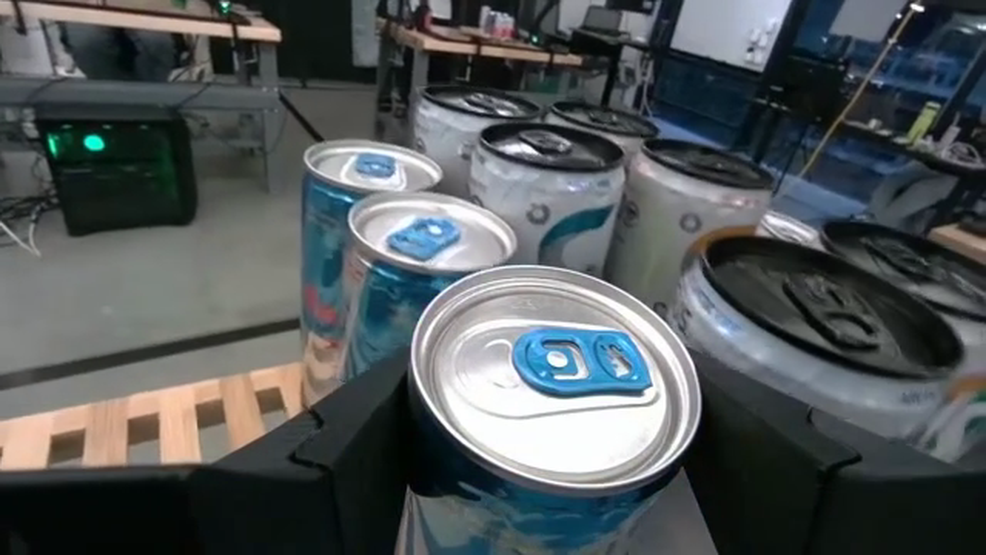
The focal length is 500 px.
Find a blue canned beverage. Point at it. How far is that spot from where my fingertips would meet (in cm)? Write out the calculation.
Where the fingertips would meet: pixel (543, 369), depth ~ 11.0 cm
Blue canned beverage: pixel (556, 400), depth ~ 9.0 cm
Ahead = object depth - fingertip depth = 9.0 - 11.0 = -2.0 cm
Right of the fingertips ~ 0.1 cm
Down from the fingertips ~ 0.2 cm
Total distance = sqrt(ahead**2 + right**2 + down**2) = sqrt((-2.0)**2 + 0.1**2 + 0.2**2) = 2.0 cm
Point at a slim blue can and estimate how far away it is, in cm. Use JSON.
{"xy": [425, 238], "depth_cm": 14.5}
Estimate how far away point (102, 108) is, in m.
2.014
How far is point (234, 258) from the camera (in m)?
2.090
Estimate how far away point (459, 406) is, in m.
0.086
